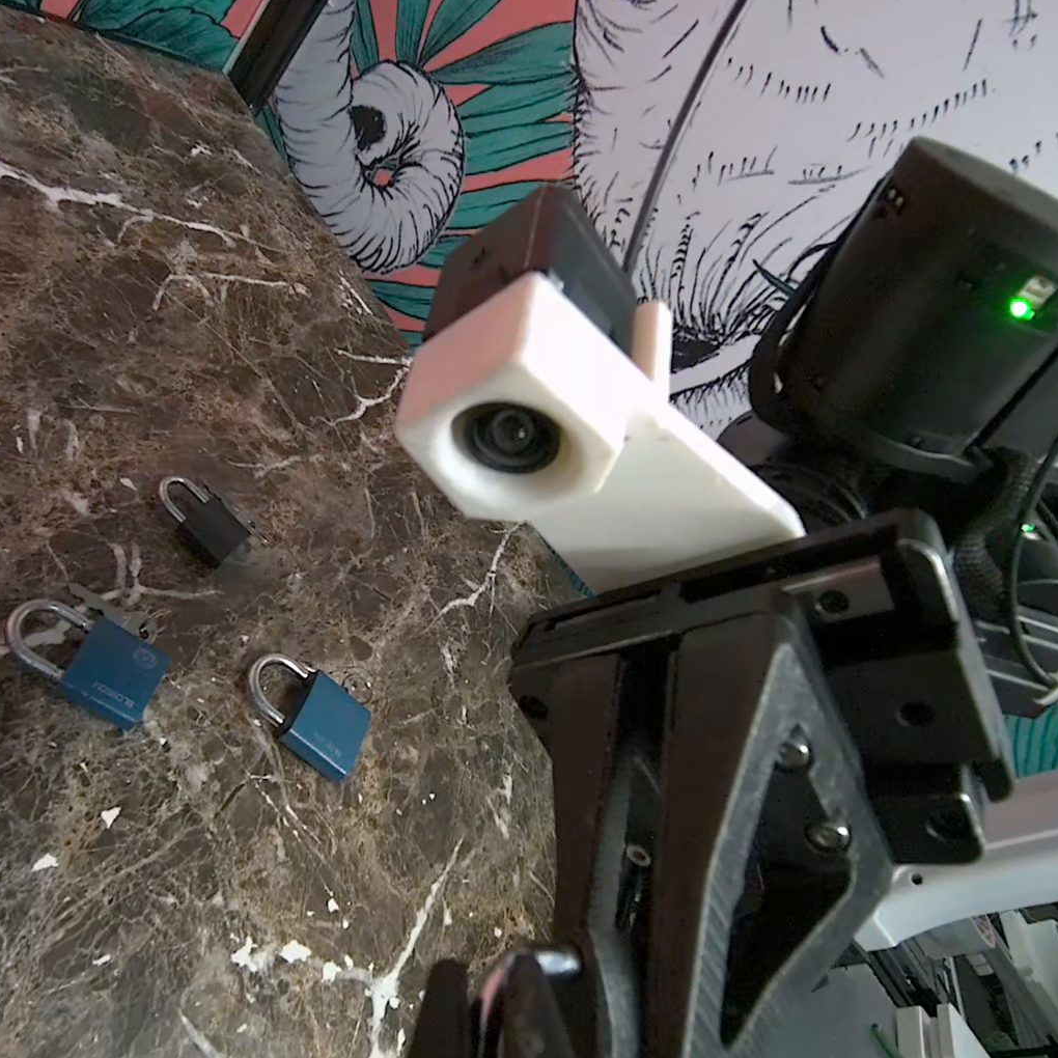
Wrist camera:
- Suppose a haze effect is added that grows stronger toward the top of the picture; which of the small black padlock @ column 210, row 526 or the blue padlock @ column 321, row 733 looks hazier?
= the small black padlock
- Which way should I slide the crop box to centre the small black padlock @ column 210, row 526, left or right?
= left
